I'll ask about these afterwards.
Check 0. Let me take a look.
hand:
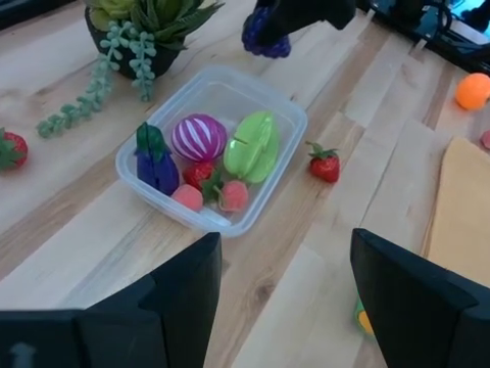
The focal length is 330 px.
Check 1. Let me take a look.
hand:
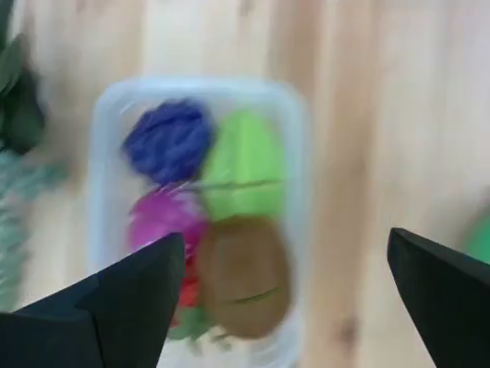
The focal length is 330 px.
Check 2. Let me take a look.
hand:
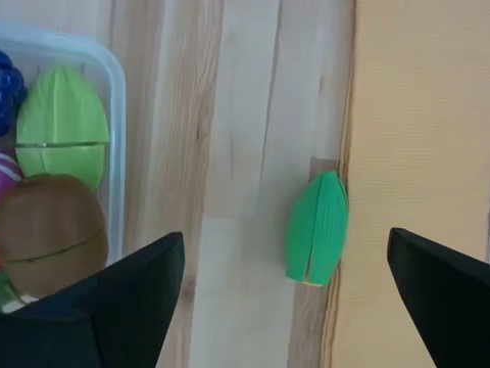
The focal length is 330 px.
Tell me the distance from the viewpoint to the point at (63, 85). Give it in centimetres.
19.3 cm
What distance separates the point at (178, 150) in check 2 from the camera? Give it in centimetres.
25.2 cm
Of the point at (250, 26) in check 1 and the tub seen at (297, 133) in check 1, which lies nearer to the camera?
The tub seen at (297, 133) in check 1
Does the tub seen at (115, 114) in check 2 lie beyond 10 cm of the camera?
Yes
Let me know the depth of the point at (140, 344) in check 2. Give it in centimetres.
7.6 cm
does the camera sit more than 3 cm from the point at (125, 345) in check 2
Yes
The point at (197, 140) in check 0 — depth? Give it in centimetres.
29.8 cm
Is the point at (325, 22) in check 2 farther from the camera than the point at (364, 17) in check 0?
No
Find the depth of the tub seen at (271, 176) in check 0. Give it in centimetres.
29.6 cm
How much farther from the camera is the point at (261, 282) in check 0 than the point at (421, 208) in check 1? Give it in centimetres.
5.0 cm
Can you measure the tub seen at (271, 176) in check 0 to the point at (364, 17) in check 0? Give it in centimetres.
47.5 cm
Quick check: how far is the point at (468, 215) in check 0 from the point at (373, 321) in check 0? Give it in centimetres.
36.7 cm
